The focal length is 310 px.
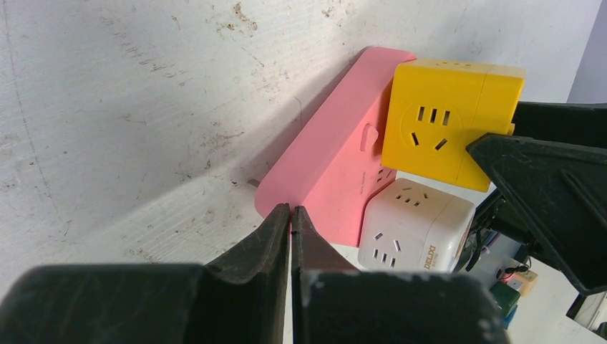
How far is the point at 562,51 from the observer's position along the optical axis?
442mm

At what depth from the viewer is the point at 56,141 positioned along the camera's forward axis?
0.404 feet

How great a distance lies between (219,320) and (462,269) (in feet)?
2.024

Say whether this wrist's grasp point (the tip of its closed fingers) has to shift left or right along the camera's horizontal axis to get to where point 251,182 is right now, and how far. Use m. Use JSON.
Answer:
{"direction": "left", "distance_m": 0.026}

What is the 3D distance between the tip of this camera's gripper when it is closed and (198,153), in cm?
5.9

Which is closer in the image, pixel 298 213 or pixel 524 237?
pixel 298 213

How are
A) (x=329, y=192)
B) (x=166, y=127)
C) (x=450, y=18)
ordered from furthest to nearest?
(x=450, y=18)
(x=329, y=192)
(x=166, y=127)

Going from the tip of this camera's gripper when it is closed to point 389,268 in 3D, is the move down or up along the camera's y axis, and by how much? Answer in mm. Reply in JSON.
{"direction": "down", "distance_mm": 44}

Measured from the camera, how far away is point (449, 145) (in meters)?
0.160

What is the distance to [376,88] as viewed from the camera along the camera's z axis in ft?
0.582

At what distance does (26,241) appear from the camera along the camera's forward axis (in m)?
0.130

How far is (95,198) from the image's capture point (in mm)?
140

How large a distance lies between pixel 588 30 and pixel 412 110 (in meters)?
0.524

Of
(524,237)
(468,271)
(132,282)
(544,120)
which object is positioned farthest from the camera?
(468,271)

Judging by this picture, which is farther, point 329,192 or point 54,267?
point 329,192

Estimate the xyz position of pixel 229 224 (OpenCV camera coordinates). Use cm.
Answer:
(-4.5, 3.1, 19.4)

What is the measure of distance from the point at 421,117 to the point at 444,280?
14.7cm

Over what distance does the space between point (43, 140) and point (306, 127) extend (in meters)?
0.120

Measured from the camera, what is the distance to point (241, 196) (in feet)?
0.627

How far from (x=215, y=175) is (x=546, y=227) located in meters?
0.168

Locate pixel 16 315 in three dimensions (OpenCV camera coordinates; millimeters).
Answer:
(-28, 14, 30)

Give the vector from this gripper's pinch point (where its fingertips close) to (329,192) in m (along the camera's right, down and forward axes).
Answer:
(0.020, -0.008, 0.018)

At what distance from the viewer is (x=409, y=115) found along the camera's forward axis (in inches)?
6.62

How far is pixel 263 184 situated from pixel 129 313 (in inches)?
5.34

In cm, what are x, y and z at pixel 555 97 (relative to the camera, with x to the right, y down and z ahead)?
(41.8, -12.9, 50.4)

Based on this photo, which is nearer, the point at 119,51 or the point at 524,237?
the point at 119,51

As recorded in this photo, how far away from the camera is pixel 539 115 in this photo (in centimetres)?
18.9
